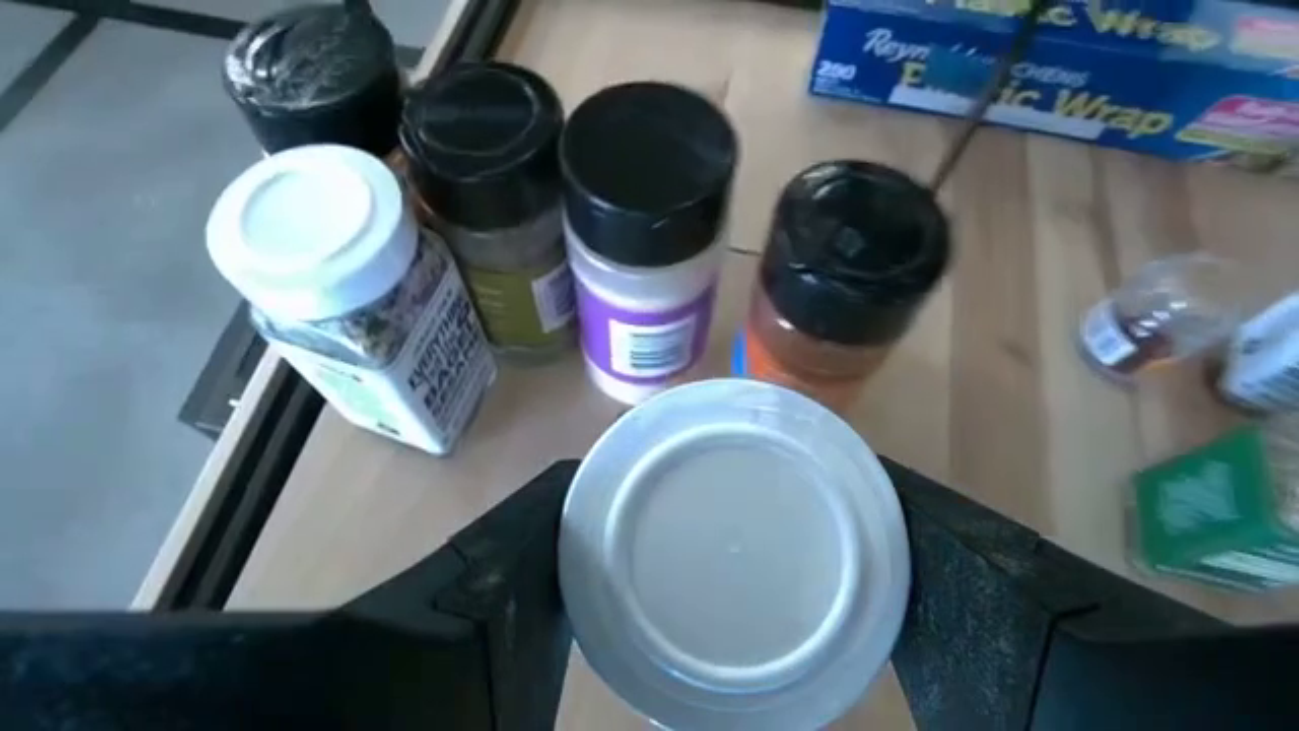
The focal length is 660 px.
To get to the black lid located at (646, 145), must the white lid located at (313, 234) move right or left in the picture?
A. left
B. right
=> B
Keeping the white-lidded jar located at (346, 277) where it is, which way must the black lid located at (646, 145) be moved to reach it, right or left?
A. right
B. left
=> B
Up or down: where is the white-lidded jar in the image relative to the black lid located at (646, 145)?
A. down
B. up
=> A
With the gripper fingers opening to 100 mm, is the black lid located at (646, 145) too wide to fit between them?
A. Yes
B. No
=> B
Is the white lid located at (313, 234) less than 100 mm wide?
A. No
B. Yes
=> B
